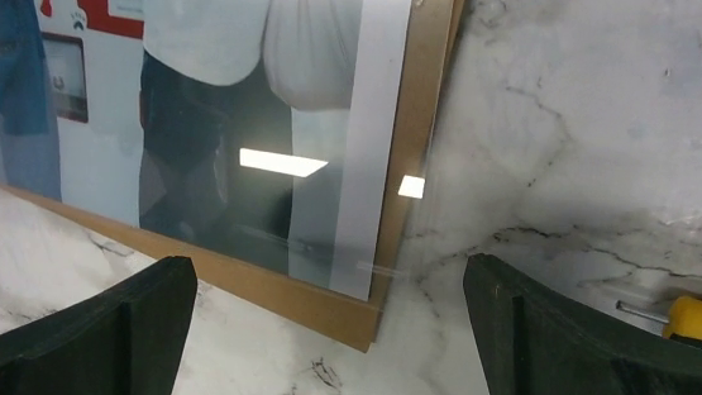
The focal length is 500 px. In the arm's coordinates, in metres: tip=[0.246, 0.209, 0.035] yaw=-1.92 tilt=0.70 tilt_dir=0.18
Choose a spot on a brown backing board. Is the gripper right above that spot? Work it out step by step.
Brown backing board: pixel (348, 320)
Where the gripper would land: (349, 247)
Error right in the picture ~ -0.002 m
Error up in the picture ~ -0.029 m
Picture right, in the arm's axes = (cos(yaw), sin(yaw)) = (cos(-1.92), sin(-1.92)) = (-0.342, -0.940)
Picture up, in the arm's axes = (-sin(yaw), cos(yaw)) = (0.940, -0.342)
Move = error right * picture right + error up * picture up = -0.002 * (-0.342, -0.940) + (-0.029) * (0.940, -0.342) = (-0.027, 0.012) m
New position = tip + move = (0.246, 0.209) + (-0.027, 0.012) = (0.219, 0.221) m
Length of the move = sqrt((-0.027)**2 + 0.012**2) = 0.030 m
Lined up (within 0.02 m)? 0.030 >= 0.02, so no
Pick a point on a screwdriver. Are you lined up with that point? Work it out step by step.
Screwdriver: pixel (696, 320)
Where the gripper would land: (349, 247)
Error right in the picture ~ 0.096 m
Error up in the picture ~ -0.004 m
Picture right, in the arm's axes = (cos(yaw), sin(yaw)) = (cos(-1.92), sin(-1.92)) = (-0.342, -0.940)
Picture up, in the arm's axes = (-sin(yaw), cos(yaw)) = (0.940, -0.342)
Move = error right * picture right + error up * picture up = 0.096 * (-0.342, -0.940) + (-0.004) * (0.940, -0.342) = (-0.037, -0.089) m
New position = tip + move = (0.246, 0.209) + (-0.037, -0.089) = (0.209, 0.120) m
Length of the move = sqrt((-0.037)**2 + (-0.089)**2) = 0.096 m
Lined up (within 0.02 m)? 0.096 >= 0.02, so no
